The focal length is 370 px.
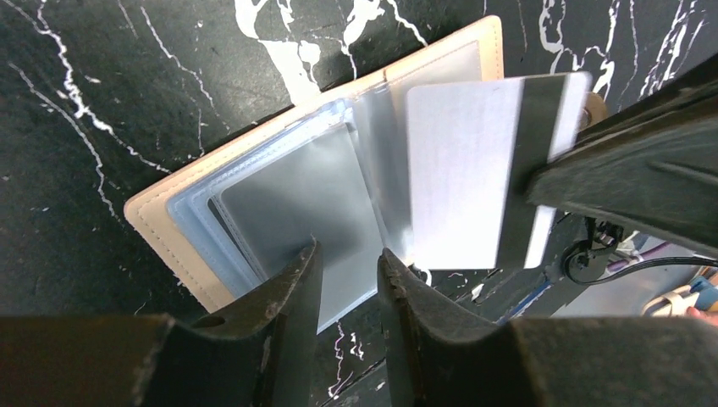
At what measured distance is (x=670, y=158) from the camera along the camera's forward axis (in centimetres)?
11.0

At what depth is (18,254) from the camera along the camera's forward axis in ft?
0.35

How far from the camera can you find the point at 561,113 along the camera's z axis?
114 millimetres

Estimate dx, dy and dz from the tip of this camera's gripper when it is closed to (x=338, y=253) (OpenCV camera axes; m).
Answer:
(-0.004, 0.003, 0.012)

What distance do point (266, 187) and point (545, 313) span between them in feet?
1.05

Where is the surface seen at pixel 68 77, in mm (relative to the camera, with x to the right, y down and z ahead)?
(-75, -34, 96)

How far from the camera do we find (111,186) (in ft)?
0.37

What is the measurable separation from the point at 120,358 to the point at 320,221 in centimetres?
11.8

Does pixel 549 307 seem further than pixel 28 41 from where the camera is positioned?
Yes

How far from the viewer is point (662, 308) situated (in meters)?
0.58

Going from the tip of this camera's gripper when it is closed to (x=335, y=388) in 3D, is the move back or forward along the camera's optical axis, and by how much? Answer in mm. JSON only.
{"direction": "forward", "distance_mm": 71}

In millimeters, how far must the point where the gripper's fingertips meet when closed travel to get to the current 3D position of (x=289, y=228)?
25

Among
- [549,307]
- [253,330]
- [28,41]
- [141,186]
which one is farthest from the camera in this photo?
[549,307]

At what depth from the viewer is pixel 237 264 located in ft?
0.45

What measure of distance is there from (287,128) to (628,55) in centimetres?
23.6

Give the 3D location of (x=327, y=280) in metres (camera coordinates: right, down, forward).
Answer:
(-0.011, 0.033, 0.164)

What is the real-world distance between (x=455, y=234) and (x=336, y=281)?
0.06 metres

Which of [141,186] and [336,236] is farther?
[336,236]

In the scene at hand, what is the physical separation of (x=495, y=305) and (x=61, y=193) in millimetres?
279

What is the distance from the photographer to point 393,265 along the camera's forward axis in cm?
11.4

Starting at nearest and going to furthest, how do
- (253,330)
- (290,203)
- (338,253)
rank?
(253,330), (290,203), (338,253)

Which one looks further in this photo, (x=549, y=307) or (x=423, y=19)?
(x=549, y=307)

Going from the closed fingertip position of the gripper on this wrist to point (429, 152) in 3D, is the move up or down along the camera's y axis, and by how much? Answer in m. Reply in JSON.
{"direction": "up", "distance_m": 0.037}

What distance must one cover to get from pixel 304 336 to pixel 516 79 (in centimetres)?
9.7

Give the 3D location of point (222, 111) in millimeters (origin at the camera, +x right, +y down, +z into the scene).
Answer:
(-43, -31, 120)

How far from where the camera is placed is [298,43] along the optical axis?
0.12 m

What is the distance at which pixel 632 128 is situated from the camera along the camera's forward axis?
112 millimetres
